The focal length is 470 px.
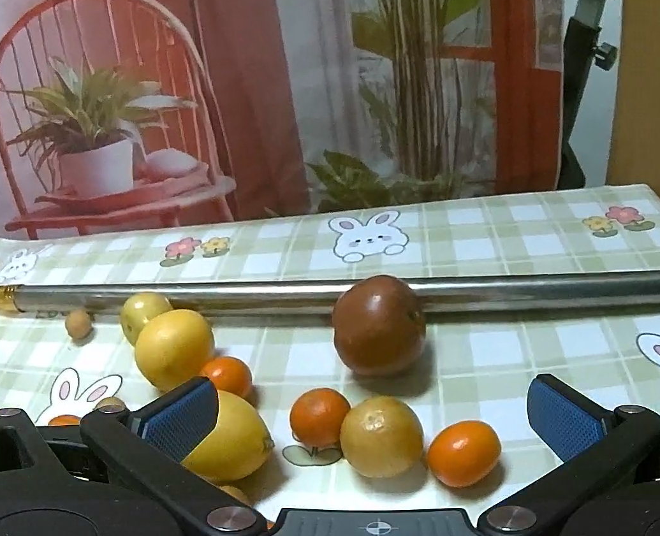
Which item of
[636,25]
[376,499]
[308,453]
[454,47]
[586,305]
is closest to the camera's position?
[376,499]

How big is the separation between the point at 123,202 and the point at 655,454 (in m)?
0.78

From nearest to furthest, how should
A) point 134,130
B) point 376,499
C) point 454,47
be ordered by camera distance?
point 376,499
point 454,47
point 134,130

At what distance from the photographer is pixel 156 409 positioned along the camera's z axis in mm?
104

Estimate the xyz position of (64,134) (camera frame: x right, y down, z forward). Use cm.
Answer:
(-42.5, -20.8, 65.2)

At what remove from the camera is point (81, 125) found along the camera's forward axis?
2.112 ft

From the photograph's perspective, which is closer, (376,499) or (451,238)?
(376,499)

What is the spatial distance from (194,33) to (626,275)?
1.910 ft

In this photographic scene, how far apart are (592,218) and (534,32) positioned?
0.30 metres

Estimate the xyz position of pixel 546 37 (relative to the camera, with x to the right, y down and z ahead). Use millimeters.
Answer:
(289, -319, 549)

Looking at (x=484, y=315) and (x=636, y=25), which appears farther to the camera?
(x=636, y=25)

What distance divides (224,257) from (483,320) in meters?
0.26

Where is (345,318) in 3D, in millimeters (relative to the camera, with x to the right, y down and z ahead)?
(9, 31, 297)

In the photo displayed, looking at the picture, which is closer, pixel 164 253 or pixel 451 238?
pixel 451 238

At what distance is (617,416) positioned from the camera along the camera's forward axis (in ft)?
0.27

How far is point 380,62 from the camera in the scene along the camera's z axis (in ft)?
1.94

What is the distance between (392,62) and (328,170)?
0.608 feet

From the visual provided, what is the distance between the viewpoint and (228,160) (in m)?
0.69

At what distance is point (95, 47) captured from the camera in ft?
1.88

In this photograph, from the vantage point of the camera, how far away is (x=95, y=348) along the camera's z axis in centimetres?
38.4

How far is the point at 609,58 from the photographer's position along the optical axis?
2.315 ft

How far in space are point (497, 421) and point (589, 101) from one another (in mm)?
803

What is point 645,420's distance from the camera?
3.00 inches
